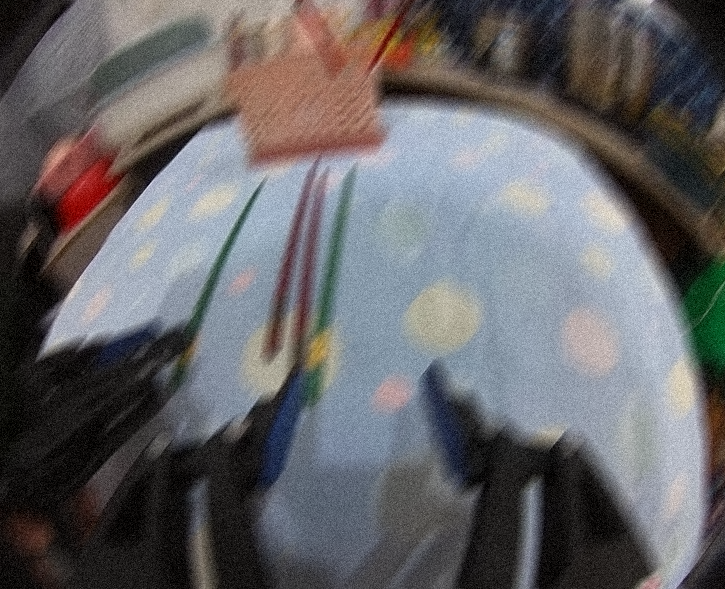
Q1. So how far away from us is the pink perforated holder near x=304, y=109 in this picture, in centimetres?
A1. 27.1 centimeters.

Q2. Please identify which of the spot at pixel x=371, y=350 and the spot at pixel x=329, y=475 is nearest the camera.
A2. The spot at pixel x=329, y=475.

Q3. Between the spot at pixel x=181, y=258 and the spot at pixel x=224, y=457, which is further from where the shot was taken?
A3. The spot at pixel x=181, y=258.

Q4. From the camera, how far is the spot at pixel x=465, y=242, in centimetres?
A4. 20.1 centimeters.

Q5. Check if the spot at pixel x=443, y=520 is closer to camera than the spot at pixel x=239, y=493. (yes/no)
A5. No.

